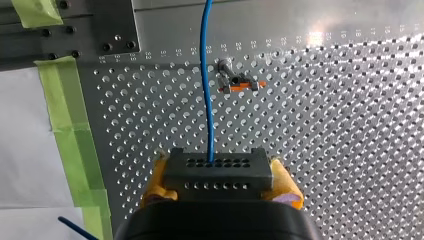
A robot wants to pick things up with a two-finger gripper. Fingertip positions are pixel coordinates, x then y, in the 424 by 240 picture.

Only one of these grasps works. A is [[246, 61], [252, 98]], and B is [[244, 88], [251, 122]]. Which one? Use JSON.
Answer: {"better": "A", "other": "finger_hits_object"}

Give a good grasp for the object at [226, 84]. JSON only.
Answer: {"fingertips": [[235, 65], [238, 97]]}

